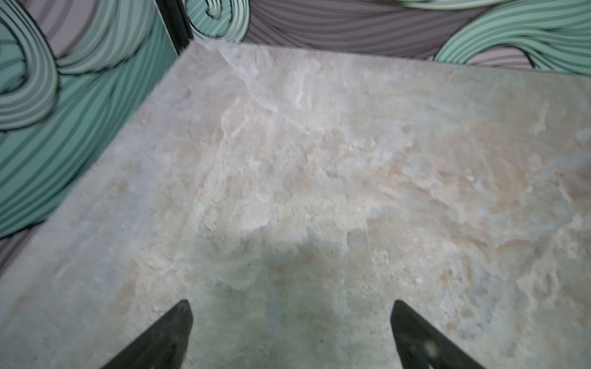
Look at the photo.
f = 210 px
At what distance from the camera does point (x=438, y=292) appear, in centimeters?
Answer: 15.7
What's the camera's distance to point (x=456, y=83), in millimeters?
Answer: 295
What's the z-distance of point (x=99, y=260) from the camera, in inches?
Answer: 6.6
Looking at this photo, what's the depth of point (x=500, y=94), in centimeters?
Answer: 28.2
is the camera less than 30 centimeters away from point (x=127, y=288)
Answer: Yes.
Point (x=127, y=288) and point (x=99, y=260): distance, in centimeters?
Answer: 3.8
